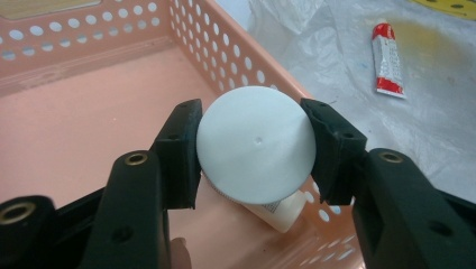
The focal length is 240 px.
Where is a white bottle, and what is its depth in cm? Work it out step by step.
Pixel: (256, 152)
Endpoints: (229, 199), (293, 101)
Size in the image = √((293 − 229)² + (199 − 101)²) = 117 px
Real size ≈ 4.6 cm
Depth = focal length × real size / size in the image = 240 × 4.6 / 117 = 9.4 cm
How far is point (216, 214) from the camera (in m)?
0.175
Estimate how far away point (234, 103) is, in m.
0.097
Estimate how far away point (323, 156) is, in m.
0.086
